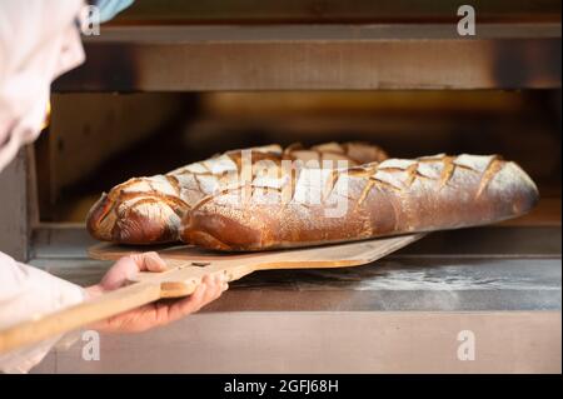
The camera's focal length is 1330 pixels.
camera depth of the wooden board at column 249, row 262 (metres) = 1.6
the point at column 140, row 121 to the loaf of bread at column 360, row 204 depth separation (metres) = 0.3
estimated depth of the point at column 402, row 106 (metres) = 2.1
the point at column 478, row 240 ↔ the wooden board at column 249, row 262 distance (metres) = 0.5
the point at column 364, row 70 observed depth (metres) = 1.9
